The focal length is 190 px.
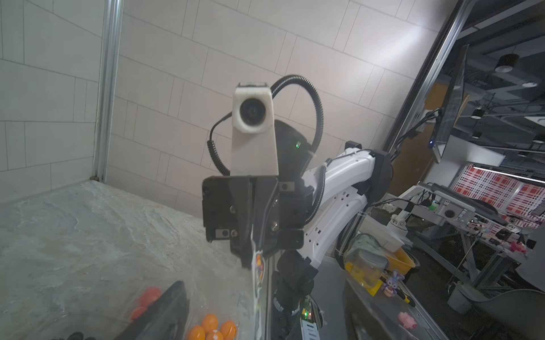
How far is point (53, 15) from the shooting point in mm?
465

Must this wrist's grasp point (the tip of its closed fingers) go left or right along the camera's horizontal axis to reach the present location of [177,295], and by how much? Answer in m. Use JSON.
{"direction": "left", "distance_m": 0.039}

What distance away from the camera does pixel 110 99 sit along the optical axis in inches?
26.00

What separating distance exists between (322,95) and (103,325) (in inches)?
29.78

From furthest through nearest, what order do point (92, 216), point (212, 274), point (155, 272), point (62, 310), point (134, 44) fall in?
point (134, 44) → point (92, 216) → point (212, 274) → point (155, 272) → point (62, 310)

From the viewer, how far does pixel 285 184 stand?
204 mm

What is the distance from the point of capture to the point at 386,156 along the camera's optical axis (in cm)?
37.7

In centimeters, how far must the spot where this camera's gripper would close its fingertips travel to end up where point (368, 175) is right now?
36.6

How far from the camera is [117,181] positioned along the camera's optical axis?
753mm

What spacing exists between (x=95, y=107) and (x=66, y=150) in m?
0.16

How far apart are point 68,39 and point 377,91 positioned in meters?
0.91

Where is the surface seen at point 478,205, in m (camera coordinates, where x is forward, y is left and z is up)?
(0.497, -0.561, -0.066)

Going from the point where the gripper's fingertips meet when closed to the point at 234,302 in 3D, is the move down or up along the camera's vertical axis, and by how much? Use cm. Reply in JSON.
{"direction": "down", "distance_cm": 22.2}

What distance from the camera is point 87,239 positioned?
1.534 ft

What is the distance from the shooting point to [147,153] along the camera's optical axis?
718 millimetres

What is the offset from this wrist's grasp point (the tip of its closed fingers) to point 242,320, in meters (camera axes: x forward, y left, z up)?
(0.320, 0.048, -0.240)

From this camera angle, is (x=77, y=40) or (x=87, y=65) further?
(x=87, y=65)

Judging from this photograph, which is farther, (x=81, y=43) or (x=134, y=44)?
(x=134, y=44)

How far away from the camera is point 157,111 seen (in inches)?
26.66

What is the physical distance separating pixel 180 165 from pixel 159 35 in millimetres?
404

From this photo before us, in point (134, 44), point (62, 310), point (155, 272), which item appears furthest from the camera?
point (134, 44)

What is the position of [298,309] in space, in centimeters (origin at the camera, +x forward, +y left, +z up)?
(45.9, -8.3, -29.7)

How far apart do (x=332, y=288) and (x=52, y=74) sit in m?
0.97

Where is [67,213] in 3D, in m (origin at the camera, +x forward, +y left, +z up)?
(0.521, 0.542, -0.088)

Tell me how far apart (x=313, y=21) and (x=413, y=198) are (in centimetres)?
64.0

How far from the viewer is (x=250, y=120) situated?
0.552 ft
